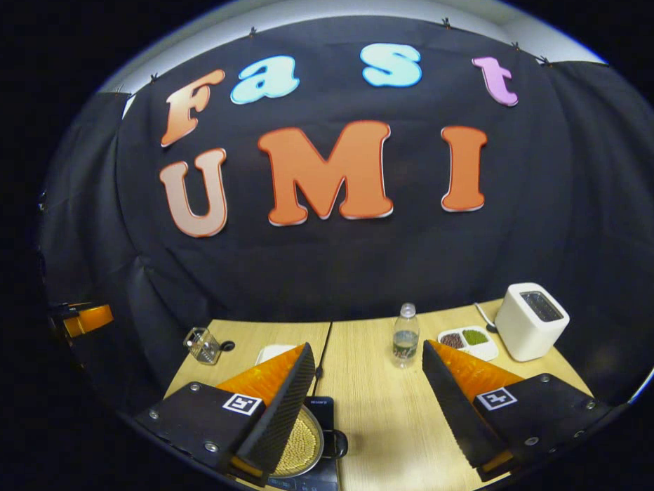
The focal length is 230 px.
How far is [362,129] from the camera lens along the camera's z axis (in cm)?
47.0

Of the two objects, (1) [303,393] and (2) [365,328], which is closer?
(1) [303,393]

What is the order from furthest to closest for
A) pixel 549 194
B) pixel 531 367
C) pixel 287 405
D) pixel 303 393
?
1. pixel 549 194
2. pixel 531 367
3. pixel 303 393
4. pixel 287 405

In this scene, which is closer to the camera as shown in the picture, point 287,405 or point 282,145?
point 287,405

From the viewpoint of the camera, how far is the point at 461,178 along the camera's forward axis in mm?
484

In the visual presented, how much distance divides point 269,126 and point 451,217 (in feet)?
1.804

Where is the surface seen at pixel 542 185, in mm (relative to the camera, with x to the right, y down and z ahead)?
(635, -216, 417)

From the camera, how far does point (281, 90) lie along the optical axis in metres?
0.433

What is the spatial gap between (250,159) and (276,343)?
56.6 centimetres

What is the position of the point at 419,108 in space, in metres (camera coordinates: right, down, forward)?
(0.212, -0.394, 0.430)

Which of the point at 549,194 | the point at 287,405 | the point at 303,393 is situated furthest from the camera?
the point at 549,194

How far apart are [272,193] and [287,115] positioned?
0.232 metres

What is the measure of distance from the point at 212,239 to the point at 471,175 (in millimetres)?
764

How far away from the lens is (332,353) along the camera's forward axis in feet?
1.719

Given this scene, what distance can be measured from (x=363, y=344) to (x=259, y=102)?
76.7 cm

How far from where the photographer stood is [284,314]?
73.3 cm

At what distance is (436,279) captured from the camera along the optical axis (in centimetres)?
61.7

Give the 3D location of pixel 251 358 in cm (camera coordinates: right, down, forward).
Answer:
(-22.3, 34.7, 52.8)

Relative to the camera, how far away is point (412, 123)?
45.0 centimetres

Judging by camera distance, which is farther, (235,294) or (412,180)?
(235,294)

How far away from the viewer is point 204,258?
0.666 metres

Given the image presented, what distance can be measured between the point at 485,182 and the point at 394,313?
1.784 ft

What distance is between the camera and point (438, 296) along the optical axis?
64.3 cm
